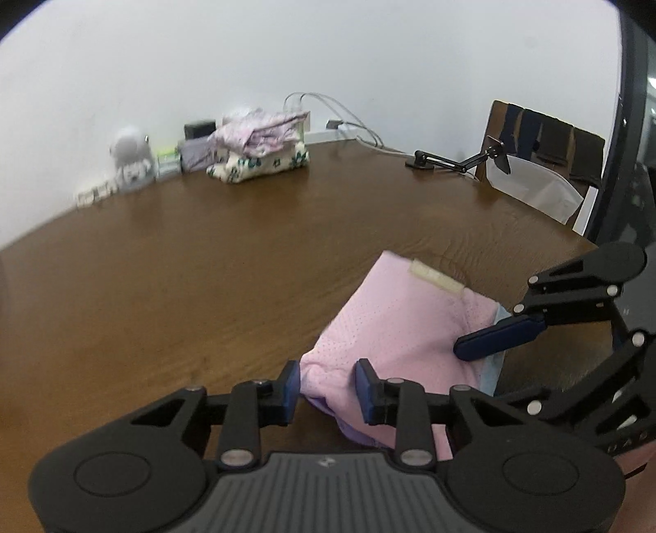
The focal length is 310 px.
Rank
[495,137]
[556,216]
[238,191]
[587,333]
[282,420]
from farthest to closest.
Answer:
[495,137]
[556,216]
[238,191]
[587,333]
[282,420]

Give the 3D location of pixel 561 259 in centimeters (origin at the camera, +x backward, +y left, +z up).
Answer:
(-30.1, -29.7, 4.7)

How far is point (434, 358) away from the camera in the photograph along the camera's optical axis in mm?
168

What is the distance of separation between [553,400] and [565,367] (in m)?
0.123

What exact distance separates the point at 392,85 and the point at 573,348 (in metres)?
0.868

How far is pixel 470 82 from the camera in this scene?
86.9cm

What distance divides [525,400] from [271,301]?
19.1cm

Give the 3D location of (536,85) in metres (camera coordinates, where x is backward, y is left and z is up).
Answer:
(-0.753, -0.814, 0.822)

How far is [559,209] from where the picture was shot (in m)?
0.573

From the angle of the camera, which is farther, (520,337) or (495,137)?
(495,137)

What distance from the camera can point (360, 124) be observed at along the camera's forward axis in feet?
2.505

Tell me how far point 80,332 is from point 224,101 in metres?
0.576

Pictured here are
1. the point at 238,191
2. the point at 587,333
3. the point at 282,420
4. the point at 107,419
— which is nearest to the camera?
the point at 282,420

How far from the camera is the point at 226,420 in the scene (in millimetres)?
75

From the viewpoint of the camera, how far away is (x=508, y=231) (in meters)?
0.347

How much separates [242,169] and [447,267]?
336 mm

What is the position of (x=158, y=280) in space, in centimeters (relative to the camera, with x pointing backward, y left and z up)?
(-26.2, 16.2, 1.6)

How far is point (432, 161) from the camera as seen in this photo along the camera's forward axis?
1.752 feet

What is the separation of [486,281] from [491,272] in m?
0.020

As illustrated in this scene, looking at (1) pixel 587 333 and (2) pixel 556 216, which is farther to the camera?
(2) pixel 556 216

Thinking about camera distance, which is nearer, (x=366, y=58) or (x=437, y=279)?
(x=437, y=279)

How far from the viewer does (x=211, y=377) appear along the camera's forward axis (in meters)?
0.183

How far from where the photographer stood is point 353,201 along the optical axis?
0.392 meters
